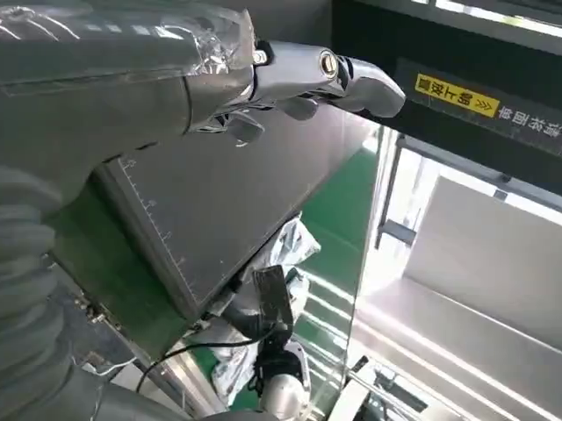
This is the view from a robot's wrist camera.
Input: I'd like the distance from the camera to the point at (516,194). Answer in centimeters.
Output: around 255.9 cm
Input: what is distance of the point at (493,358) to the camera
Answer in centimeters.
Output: around 306.6 cm
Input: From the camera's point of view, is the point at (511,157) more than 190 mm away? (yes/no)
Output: yes
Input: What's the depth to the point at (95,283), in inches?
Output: around 14.5 in
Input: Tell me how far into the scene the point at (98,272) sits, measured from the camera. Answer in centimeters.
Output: around 36.5 cm
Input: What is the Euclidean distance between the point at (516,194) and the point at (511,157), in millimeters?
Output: around 2617 mm
